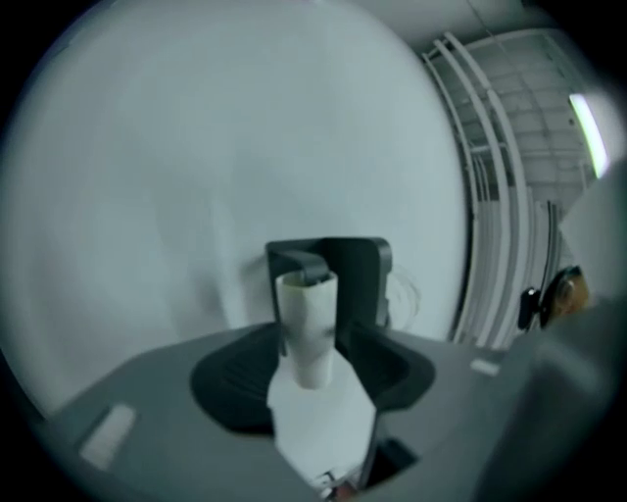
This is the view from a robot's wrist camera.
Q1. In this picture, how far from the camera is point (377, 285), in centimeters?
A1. 12.6 centimeters

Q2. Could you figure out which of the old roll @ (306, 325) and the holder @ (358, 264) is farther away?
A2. The holder

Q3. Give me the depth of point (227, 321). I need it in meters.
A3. 0.147 meters

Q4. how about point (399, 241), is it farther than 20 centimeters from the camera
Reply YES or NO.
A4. YES

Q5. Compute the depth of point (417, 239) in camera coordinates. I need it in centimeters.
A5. 35.4 centimeters

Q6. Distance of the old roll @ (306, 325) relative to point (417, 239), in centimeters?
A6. 39.8 centimeters

